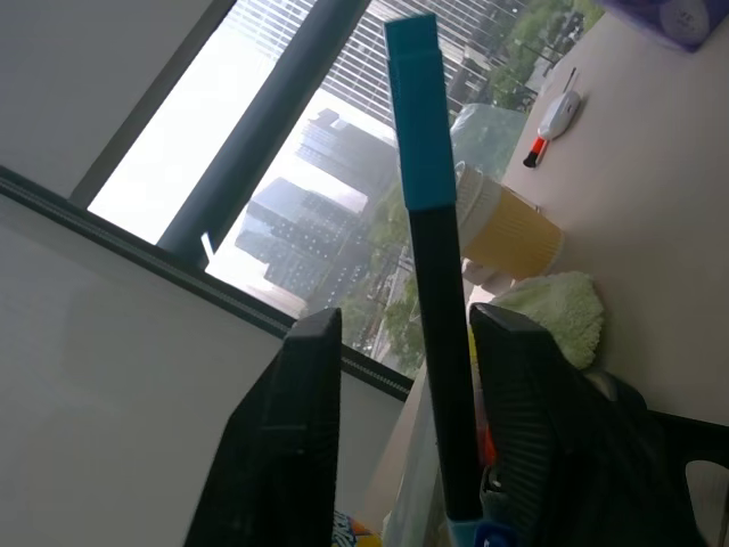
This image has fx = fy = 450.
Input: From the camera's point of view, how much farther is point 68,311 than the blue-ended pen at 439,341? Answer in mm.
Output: 450 mm
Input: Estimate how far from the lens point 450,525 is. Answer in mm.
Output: 104 mm
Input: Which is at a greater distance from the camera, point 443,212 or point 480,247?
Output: Point 480,247
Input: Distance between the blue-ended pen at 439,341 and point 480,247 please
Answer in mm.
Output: 292 mm
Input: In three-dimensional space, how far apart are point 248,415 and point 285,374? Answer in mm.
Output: 8 mm
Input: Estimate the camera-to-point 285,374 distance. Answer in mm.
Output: 73 mm
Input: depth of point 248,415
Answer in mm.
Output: 68 mm
